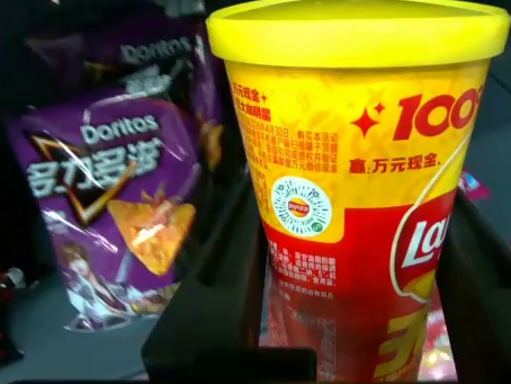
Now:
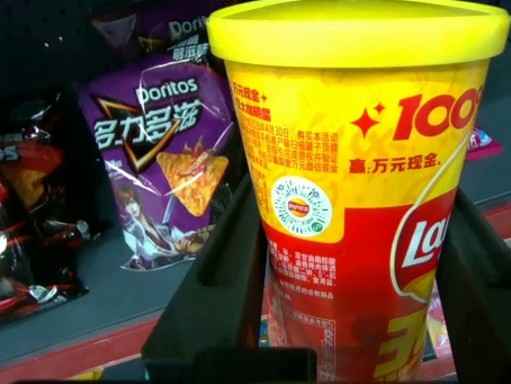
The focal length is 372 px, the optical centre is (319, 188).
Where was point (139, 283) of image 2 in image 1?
[88, 342]
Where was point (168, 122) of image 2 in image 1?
[121, 164]
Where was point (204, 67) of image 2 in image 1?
[164, 102]
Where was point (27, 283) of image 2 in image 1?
out of view
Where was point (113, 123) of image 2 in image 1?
[52, 166]
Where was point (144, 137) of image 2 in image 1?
[92, 183]
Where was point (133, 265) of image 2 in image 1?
[80, 324]
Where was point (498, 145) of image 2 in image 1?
[485, 190]
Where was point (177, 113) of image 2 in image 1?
[132, 153]
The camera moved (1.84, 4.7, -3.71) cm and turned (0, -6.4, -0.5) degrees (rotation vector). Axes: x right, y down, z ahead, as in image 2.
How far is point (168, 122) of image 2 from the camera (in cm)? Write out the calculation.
Match in image 1: (121, 164)
Lens distortion: small
Corrected for the turn = (121, 164) rotated by (0, 6.4, 0.5) degrees = (172, 164)
Disparity in y = 164 - 122 = 42 px
Pixels from centre = 164 - 188 = -24 px
Depth = (focal length × move down - pixels from centre × move ahead) / disparity = (372 × 4.7 - (-24) × (-3.71)) / 42 = (1748.4 - 89.04) / 42 = 1659.36 / 42 = 39.5 cm
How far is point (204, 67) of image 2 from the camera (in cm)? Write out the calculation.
Match in image 1: (164, 102)
Lens distortion: small
Corrected for the turn = (164, 102) rotated by (0, 6.4, 0.5) degrees = (211, 104)
Disparity in y = 104 - 67 = 37 px
Pixels from centre = 104 - 188 = -84 px
Depth = (focal length × move down - pixels from centre × move ahead) / disparity = (372 × 4.7 - (-84) × (-3.71)) / 37 = (1748.4 - 311.64) / 37 = 1436.76 / 37 = 38.8 cm
